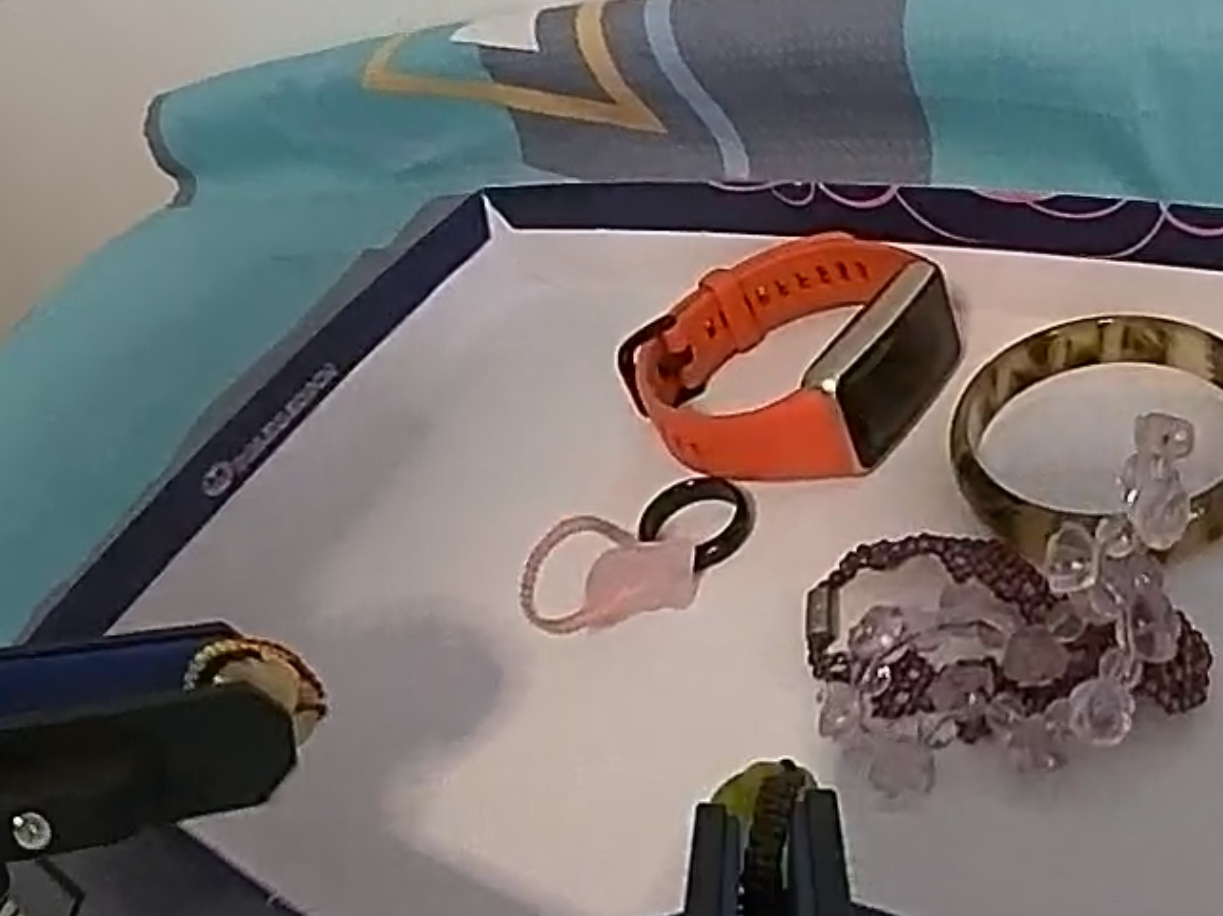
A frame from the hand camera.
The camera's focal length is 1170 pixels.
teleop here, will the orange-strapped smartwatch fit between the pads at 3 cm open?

No.

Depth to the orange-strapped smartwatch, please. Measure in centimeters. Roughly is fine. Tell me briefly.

The camera is 21 cm from the orange-strapped smartwatch.

